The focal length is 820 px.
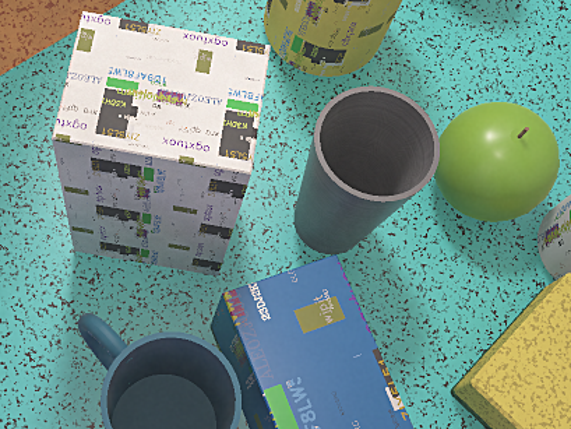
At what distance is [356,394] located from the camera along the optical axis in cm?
43.3

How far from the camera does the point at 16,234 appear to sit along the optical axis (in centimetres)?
50.9

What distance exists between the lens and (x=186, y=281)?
0.52m

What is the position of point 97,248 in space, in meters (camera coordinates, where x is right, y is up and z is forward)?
(-0.117, -0.021, 0.500)

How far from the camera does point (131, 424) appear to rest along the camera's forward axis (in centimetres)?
47.4

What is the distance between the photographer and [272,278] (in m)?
0.45

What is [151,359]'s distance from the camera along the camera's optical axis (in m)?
0.44

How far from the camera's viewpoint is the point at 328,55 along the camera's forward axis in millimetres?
561

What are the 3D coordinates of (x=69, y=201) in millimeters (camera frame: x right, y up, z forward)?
(-117, 7, 437)

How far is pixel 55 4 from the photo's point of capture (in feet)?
4.24

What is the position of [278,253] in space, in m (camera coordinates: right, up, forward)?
(-0.005, -0.026, 0.536)

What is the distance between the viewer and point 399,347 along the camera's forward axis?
52.6 centimetres
